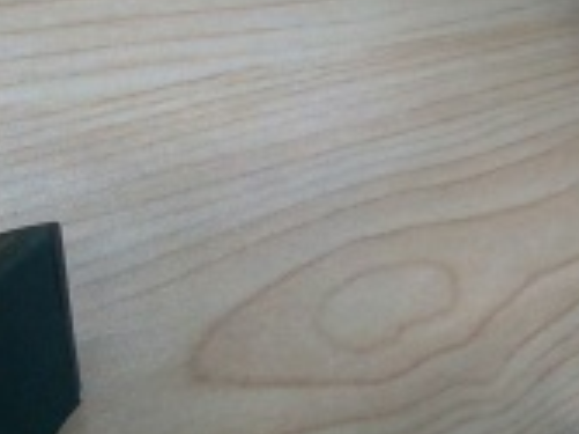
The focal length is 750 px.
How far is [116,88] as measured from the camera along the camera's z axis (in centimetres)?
12.4

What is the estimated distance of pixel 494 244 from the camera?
0.413ft

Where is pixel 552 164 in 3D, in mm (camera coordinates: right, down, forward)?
(50, -10, 137)

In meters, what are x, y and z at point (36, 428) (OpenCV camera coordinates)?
(-0.025, 0.021, 0.079)

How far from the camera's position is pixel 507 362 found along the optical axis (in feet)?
0.381

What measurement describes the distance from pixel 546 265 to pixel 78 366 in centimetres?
7.7

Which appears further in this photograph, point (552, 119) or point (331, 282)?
point (552, 119)

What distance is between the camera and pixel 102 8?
13.0cm

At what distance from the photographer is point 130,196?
0.116 metres

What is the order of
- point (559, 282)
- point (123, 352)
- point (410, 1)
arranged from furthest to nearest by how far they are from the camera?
point (410, 1) > point (559, 282) > point (123, 352)

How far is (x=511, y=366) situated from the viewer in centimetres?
11.6

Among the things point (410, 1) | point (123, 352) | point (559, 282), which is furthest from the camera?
point (410, 1)

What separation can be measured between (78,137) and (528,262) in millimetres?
76

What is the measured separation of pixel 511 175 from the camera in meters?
0.134

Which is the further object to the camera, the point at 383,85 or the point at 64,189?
the point at 383,85

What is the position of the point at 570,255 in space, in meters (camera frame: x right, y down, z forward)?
(0.050, 0.007, 0.128)

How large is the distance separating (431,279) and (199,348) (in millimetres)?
39

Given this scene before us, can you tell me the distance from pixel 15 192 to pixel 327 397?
0.053m

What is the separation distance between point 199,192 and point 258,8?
0.040 meters

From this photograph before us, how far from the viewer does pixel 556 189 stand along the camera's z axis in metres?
0.135

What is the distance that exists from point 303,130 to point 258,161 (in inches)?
0.41

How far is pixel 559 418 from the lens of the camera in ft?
0.372
